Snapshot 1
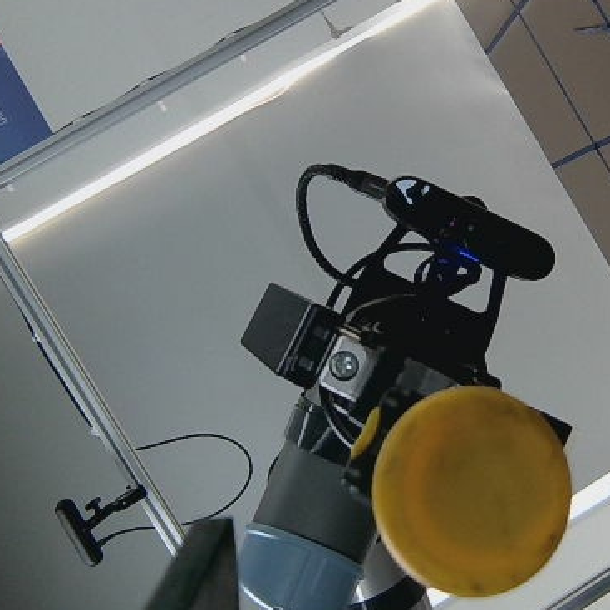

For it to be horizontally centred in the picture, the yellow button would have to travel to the left.
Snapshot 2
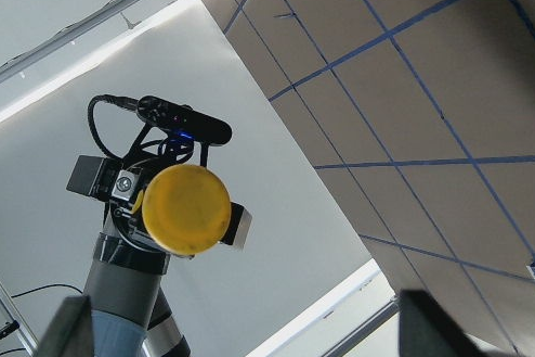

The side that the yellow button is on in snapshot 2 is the left.
